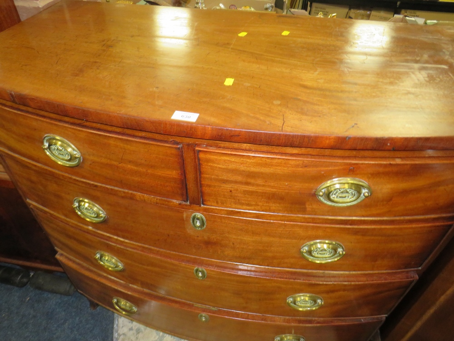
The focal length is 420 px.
What's the distance to the white paper tag from the camera position (centimeters)? 79.2 cm
Estimate the true distance between the long drawer @ [228, 282] and the white paper tag @ [185, 116]. [centimeters] 48.9 cm
What's the depth to pixel [214, 59] (centimeters)? 95.8 cm
What's the camera depth reading for the long drawer @ [228, 282] (centimeters)? 107.8 cm
What's the distance from my viewpoint to pixel [370, 63] (centimeters)? 95.1 cm
distance from camera to pixel [422, 39] (centimeters)? 105.8 cm
